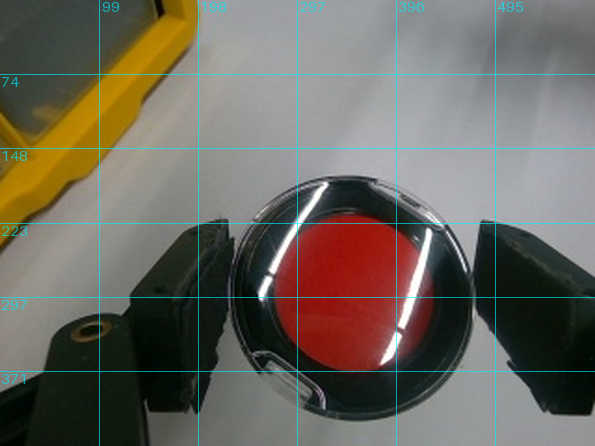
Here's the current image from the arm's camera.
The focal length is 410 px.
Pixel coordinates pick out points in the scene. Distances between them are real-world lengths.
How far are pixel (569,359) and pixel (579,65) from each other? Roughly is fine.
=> The distance is about 307 millimeters.
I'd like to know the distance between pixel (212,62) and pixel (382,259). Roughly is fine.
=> 229 millimeters
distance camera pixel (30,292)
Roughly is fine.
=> That's 191 millimeters.
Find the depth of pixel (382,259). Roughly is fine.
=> The camera is 86 millimeters from pixel (382,259).
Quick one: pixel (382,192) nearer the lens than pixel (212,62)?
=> yes
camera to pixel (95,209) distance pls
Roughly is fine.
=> Around 213 millimeters.
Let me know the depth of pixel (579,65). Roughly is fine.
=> Somewhere near 286 millimeters.
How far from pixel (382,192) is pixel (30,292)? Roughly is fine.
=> Just about 177 millimeters.
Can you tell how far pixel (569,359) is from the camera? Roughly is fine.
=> It's roughly 66 millimeters from the lens.
